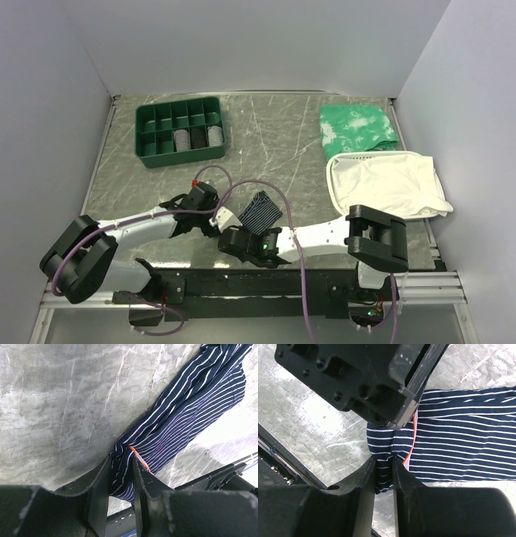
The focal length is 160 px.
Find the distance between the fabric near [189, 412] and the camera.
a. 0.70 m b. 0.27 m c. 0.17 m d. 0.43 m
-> c
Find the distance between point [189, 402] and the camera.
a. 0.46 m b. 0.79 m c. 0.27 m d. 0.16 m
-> d
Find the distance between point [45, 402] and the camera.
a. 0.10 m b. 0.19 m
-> a
